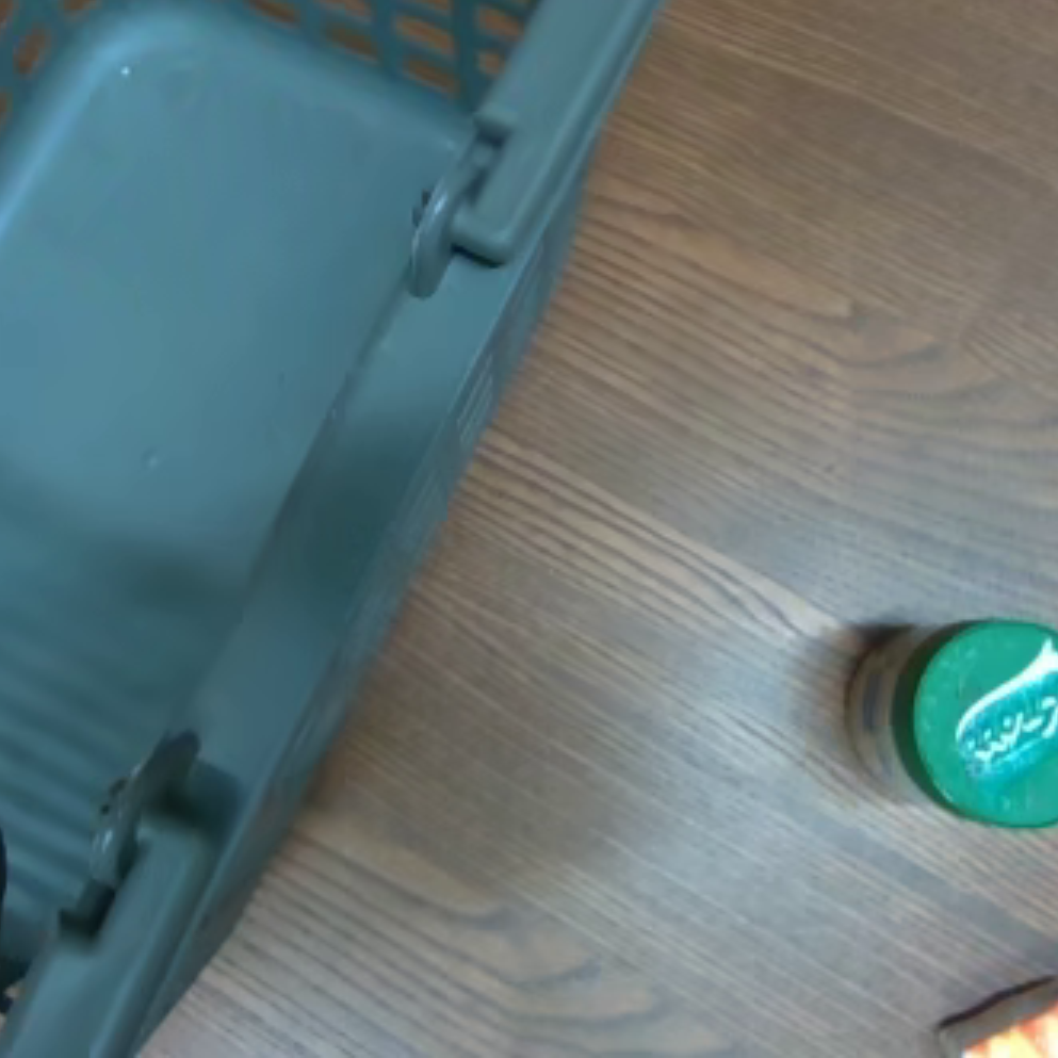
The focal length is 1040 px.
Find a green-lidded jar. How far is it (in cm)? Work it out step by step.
Pixel: (979, 695)
Edges: (984, 621), (984, 823)
Apparent size = 823 - 621 = 202 px
Actual size: about 6.2 cm
Distance from the camera = focal length * actual size / apparent size = 1040 * 6.2 / 202 = 31.9 cm
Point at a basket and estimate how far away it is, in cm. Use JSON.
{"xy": [55, 206], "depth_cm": 44.1}
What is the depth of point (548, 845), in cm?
40.3
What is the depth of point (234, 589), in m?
0.410
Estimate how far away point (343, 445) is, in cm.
15.2
